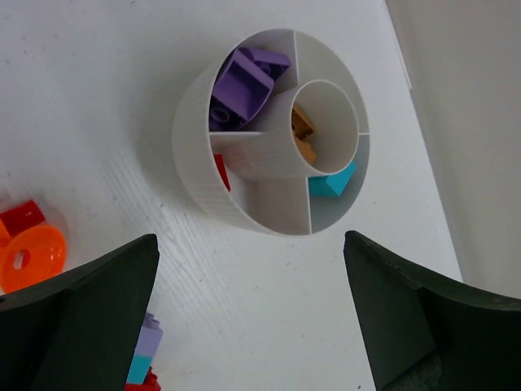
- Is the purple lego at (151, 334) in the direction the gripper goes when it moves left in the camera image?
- yes
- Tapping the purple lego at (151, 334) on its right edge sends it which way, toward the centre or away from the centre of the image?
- away from the centre
